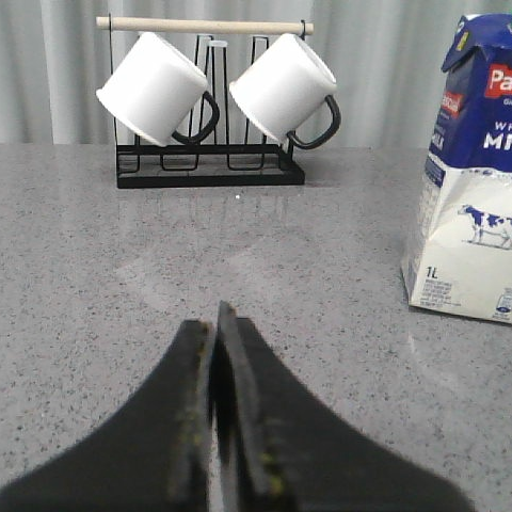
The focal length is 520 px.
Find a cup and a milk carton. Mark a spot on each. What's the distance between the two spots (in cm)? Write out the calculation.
Cup: at (154, 88), depth ~ 52.4 cm
Milk carton: at (483, 219), depth ~ 35.0 cm
Difference across the image ~ 27.5 cm
Depth difference = 52.4 - 35.0 = 17.4 cm
Straight-line distance = sqrt(difference across the image**2 + depth difference**2) = sqrt(27.5**2 + 17.4**2) = 32.5 cm
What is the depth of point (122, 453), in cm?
6.5
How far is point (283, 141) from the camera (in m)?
0.597
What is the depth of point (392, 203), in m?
0.587
